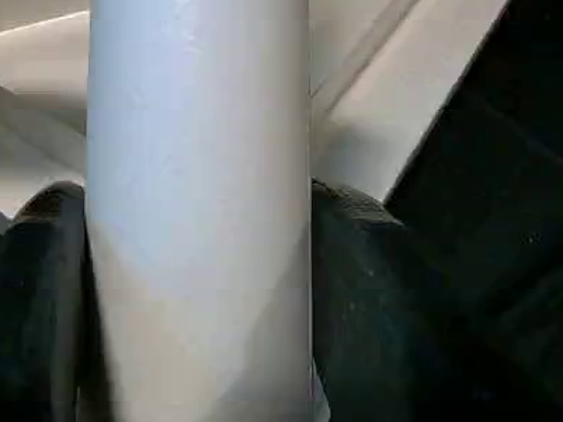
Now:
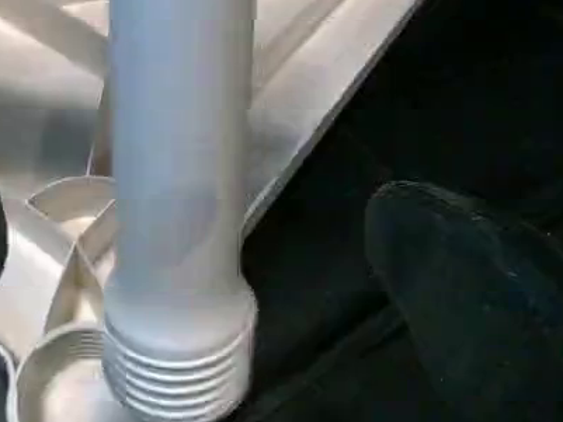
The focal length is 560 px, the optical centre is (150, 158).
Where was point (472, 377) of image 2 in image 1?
on the gripper
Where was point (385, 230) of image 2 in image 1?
on the gripper
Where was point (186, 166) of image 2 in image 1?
moved
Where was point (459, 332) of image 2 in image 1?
on the gripper
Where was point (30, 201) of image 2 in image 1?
hidden
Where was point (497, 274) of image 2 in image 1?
on the gripper
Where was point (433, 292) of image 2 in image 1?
on the gripper
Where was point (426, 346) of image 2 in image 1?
on the gripper
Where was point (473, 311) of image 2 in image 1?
on the gripper
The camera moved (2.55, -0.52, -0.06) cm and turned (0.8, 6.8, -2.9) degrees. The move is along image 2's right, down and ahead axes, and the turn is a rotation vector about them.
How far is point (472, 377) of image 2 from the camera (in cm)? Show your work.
Match in image 1: it moves with the camera, so can't triangulate
Depth ≈ 7.5 cm
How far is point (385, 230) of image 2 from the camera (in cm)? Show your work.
Match in image 1: it moves with the camera, so can't triangulate
Depth ≈ 9.4 cm
